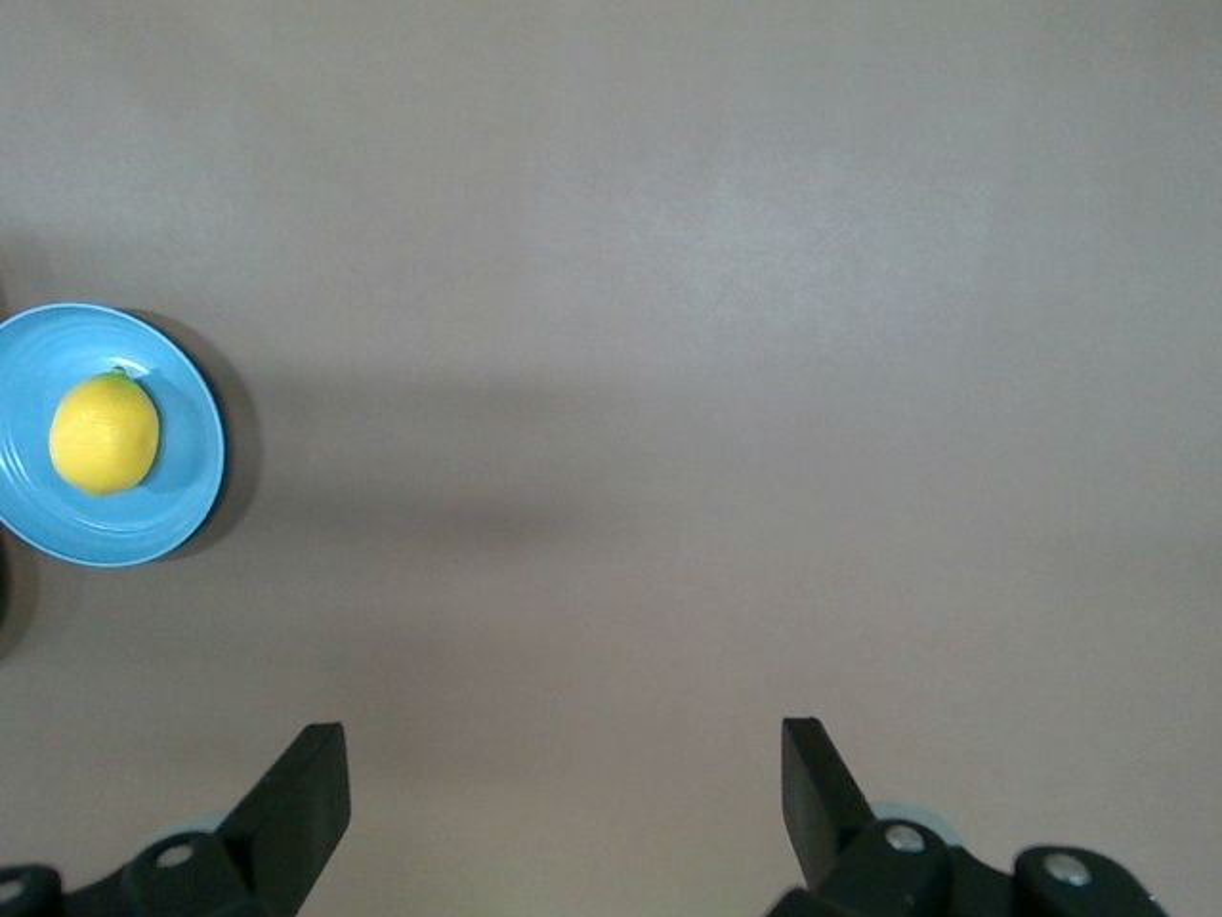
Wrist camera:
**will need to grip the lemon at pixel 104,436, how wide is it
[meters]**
0.080 meters

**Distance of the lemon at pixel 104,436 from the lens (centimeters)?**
51.5 centimeters

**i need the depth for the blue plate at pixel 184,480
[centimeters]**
56.8 centimeters

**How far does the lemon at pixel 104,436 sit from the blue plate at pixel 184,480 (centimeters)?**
6.7 centimeters

